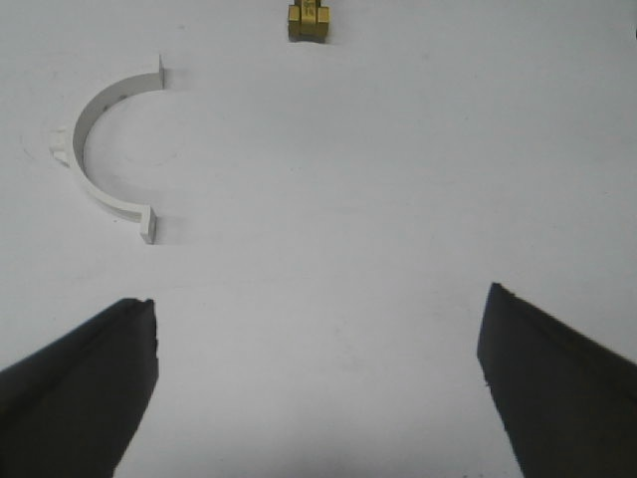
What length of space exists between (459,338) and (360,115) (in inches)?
7.41

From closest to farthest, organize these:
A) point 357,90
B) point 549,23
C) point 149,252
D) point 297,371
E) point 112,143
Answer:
point 297,371 < point 149,252 < point 112,143 < point 357,90 < point 549,23

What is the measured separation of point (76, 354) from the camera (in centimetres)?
8.4

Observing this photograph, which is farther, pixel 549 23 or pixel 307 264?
pixel 549 23

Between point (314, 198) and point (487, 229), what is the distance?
133 mm

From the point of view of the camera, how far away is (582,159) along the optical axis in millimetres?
404

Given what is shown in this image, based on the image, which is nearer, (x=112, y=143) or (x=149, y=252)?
(x=149, y=252)

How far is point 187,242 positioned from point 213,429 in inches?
4.84

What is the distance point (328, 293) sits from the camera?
33.9cm

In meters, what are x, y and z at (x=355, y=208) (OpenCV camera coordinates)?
(0.027, -0.006, 0.366)

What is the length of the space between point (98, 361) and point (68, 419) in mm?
11

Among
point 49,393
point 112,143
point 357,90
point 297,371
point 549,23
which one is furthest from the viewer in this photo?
point 549,23

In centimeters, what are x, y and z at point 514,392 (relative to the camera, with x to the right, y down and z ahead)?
(4.0, 3.6, 10.1)

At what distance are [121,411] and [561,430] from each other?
0.081 m

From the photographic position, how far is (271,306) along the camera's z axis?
331mm

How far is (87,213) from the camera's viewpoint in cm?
34.3

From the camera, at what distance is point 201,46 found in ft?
1.341

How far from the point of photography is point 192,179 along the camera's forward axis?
0.361 metres

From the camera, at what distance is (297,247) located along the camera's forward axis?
34.9 centimetres

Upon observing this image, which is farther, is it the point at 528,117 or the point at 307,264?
the point at 528,117

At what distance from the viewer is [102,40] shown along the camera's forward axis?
1.312ft

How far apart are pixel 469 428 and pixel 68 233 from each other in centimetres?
29.6

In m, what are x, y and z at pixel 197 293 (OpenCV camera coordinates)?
(-0.082, 0.051, 0.330)
